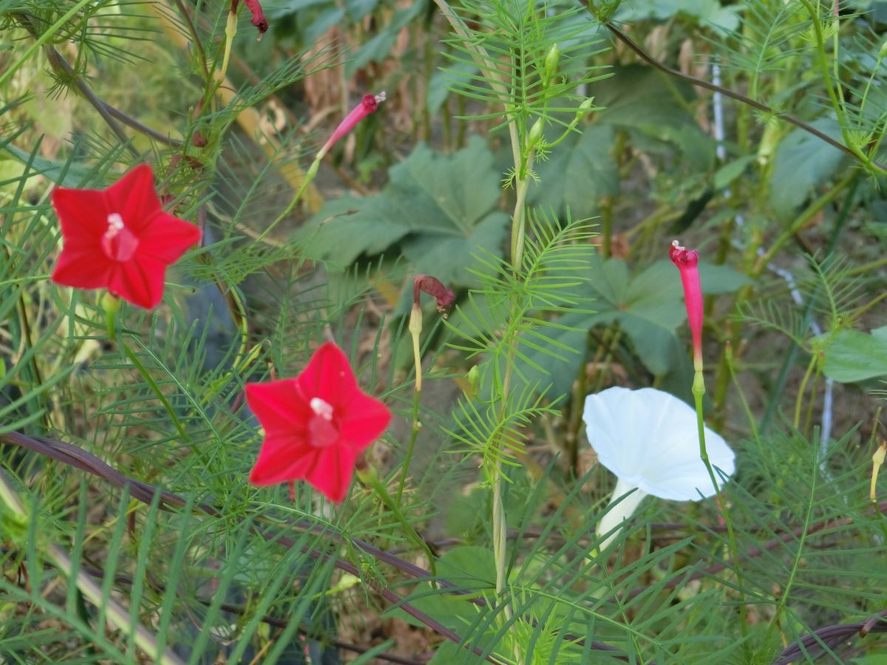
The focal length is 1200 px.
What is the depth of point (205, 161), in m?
0.355
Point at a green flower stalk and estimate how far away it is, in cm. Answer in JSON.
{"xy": [417, 353], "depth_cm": 25.7}
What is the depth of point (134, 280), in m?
0.226
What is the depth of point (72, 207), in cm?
22.8
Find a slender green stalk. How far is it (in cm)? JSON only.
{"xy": [719, 493], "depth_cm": 27.3}
